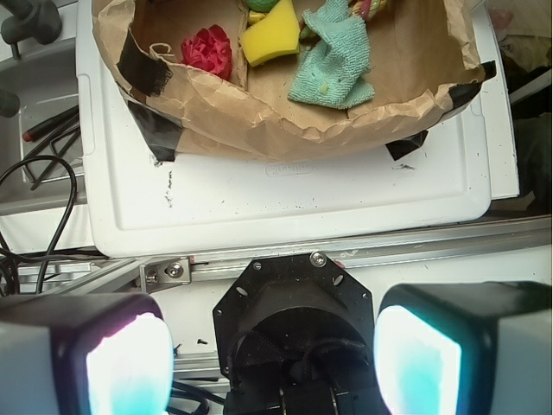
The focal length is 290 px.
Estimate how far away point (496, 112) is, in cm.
29.1
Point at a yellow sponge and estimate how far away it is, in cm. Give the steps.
Location: (273, 38)
Opposite edges: (241, 41), (298, 23)
Size in pixels = sqrt((298 - 241)^2 + (41 - 23)^2) = 60 px
True size: about 5.3 cm
Distance from the camera = focal length * true size / size in pixels = 290 * 5.3 / 60 = 25.6 cm
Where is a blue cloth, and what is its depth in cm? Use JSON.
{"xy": [327, 81], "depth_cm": 25.5}
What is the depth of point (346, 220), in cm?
29.6
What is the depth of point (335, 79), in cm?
25.1
